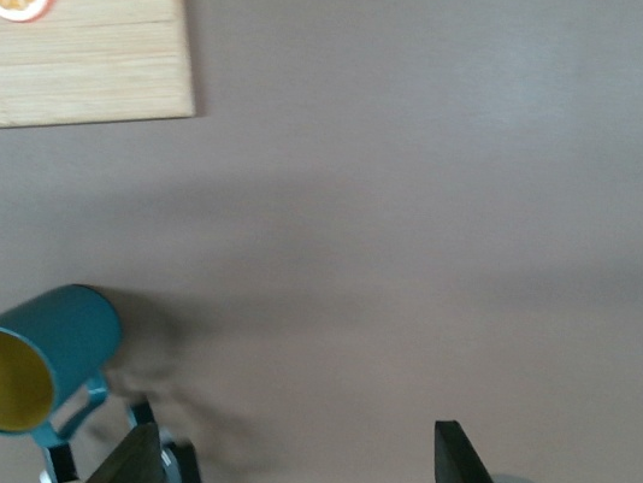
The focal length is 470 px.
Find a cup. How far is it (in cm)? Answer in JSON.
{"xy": [11, 367], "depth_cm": 35.0}
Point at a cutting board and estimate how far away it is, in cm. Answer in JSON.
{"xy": [105, 57], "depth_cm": 32.5}
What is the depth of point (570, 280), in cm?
36.6
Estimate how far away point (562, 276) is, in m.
0.366
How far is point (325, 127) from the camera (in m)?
0.346
